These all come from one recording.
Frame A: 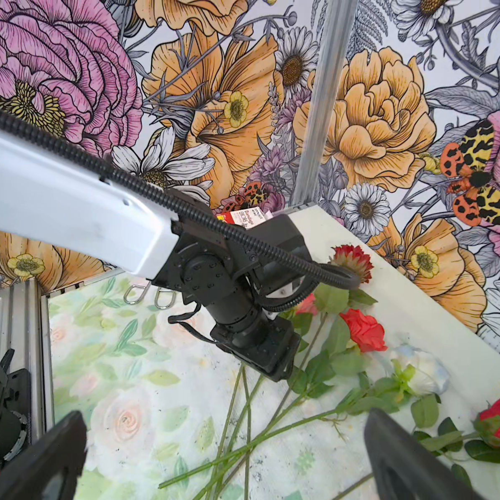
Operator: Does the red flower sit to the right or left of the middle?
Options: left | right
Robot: right
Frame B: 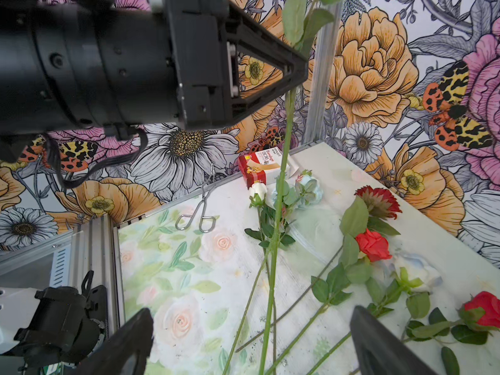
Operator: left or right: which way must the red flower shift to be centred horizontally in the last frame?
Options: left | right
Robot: left
